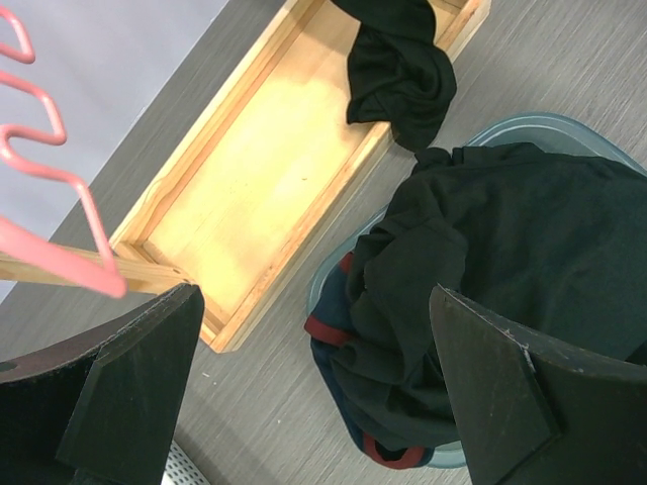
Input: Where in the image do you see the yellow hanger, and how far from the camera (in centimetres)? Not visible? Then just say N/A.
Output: N/A
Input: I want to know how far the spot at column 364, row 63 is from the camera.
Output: 47.5 centimeters
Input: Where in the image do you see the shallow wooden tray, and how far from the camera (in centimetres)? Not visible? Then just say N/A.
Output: column 273, row 162, 56.4 centimeters
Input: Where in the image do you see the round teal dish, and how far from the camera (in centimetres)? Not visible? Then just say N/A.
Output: column 551, row 126, 40.2 centimeters
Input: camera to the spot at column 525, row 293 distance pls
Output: 28.3 centimeters
